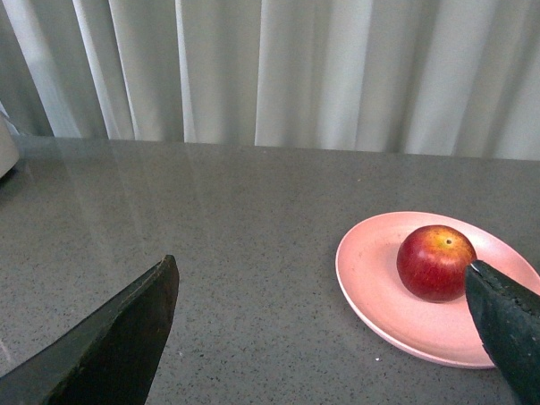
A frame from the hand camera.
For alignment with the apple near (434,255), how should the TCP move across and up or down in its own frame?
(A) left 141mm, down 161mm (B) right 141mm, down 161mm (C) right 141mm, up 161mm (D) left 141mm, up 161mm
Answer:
(B)
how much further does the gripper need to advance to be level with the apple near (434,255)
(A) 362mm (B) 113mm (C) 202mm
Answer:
(C)
